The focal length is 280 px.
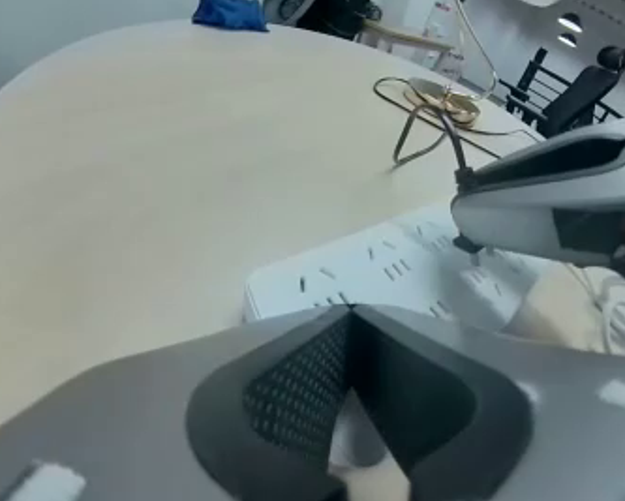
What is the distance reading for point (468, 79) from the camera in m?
3.477

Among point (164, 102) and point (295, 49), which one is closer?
point (164, 102)

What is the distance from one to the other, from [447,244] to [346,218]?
0.231 ft

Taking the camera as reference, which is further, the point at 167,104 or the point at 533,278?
the point at 167,104

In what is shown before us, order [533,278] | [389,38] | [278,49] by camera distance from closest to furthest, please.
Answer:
[533,278] → [278,49] → [389,38]

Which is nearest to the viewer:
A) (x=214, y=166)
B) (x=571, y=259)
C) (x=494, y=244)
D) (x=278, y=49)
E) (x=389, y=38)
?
(x=571, y=259)

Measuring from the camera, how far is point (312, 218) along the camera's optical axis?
0.613ft

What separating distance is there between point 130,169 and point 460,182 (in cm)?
20.5

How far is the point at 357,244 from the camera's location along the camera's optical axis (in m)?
0.140

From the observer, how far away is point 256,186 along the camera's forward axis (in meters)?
0.193

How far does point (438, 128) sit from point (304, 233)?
0.305 m

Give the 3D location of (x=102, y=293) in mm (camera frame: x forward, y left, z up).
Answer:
(123, 97, -24)

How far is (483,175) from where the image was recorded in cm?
13.7

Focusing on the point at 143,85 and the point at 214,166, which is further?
the point at 143,85

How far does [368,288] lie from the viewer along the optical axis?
12.6 cm

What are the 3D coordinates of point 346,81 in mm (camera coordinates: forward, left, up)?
(392, -48, 265)

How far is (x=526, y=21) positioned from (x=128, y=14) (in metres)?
5.087

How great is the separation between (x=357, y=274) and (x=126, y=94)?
0.894 ft

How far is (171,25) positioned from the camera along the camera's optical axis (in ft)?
1.309

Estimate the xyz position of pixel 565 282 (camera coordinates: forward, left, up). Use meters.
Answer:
(0.190, -0.209, -0.040)

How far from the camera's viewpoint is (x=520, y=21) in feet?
8.862

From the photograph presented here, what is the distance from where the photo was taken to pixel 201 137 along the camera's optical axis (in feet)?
0.697

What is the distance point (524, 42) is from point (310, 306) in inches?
208.76
